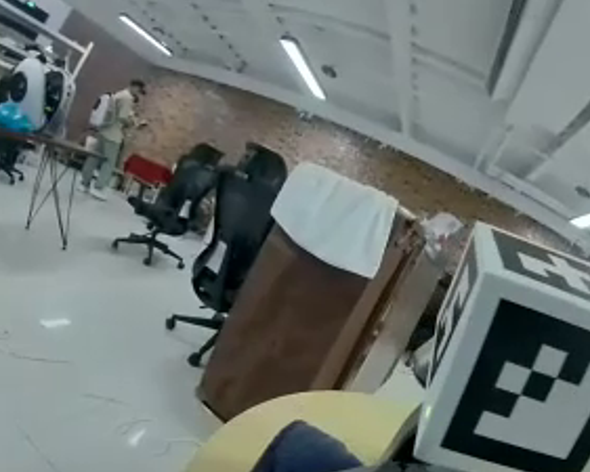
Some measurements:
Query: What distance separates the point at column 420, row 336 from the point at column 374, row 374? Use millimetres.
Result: 2268
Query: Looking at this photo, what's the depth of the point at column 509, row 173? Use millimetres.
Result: 3512
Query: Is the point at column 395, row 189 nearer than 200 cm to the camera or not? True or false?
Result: false
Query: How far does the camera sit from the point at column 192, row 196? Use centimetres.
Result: 291.3
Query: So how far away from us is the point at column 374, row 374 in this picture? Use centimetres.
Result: 134.9
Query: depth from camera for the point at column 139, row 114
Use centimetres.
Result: 604.8
